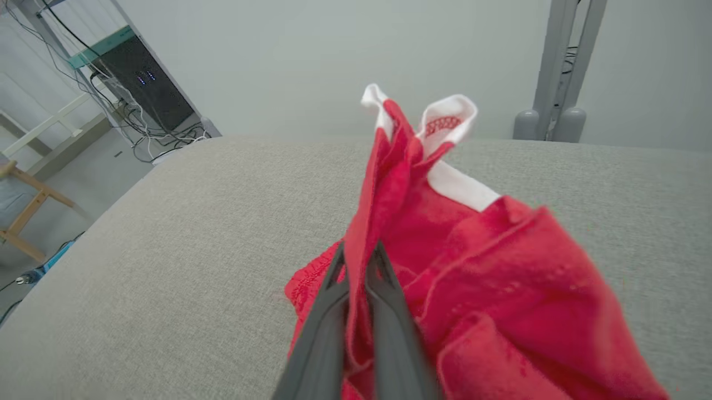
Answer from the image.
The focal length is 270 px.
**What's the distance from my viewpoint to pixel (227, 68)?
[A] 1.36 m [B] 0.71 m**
B

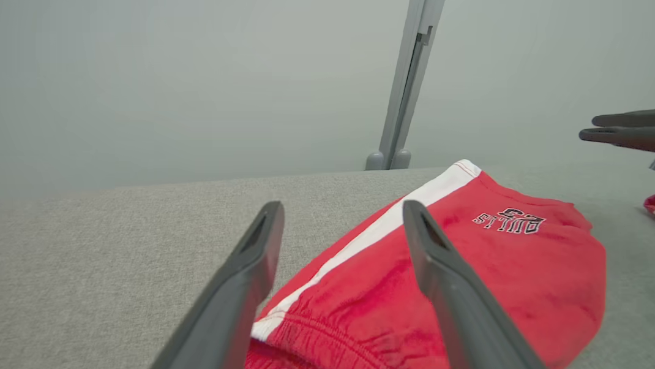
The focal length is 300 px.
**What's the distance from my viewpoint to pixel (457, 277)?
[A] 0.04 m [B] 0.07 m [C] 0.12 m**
B

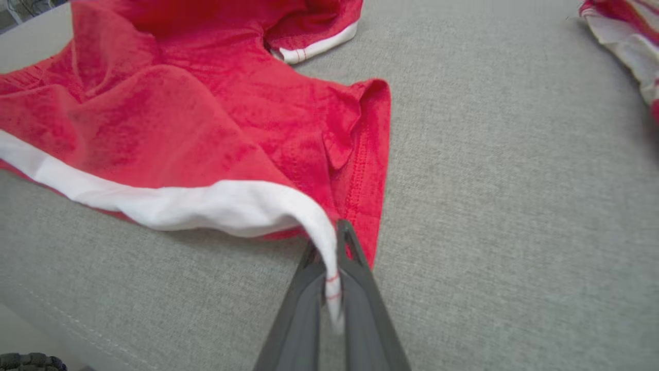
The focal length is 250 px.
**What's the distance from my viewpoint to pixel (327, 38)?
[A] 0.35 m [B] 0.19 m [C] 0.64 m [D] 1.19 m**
B

